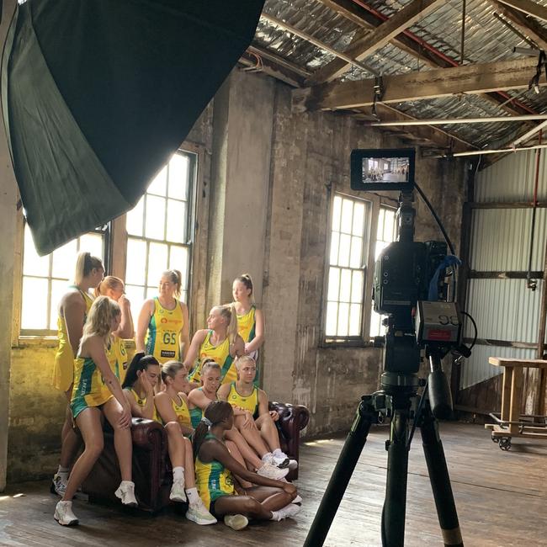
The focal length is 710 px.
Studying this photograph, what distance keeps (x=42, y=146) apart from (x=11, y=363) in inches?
164

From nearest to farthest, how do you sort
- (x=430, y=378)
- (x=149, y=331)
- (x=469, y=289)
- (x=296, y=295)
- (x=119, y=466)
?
(x=430, y=378) → (x=119, y=466) → (x=149, y=331) → (x=296, y=295) → (x=469, y=289)

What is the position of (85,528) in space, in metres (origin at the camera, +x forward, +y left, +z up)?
(3.95, 1.05, -1.42)

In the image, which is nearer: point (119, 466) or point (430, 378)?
point (430, 378)

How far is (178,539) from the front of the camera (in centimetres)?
384

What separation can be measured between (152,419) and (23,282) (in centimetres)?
131

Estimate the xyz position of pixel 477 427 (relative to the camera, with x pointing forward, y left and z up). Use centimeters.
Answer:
(916, -264, -200)

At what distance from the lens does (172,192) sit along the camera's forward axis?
19.6ft

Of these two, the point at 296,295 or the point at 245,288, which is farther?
the point at 296,295

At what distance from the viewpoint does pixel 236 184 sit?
21.2 feet

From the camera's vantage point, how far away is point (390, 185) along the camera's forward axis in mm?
2355

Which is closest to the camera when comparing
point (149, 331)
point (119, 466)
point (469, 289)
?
point (119, 466)

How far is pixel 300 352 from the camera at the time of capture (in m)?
7.35

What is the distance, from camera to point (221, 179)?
6.31 metres

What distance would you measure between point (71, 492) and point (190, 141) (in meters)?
3.10

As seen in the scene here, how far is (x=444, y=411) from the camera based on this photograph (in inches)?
70.1

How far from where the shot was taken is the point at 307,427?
7418 mm

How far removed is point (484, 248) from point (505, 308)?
884 millimetres

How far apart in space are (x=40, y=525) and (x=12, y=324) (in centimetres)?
136

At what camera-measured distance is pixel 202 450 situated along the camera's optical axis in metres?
4.36

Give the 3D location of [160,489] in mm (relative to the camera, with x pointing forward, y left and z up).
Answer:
(4336, 693, -1322)

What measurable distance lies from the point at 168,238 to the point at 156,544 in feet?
9.21

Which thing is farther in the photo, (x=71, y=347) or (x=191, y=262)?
(x=191, y=262)
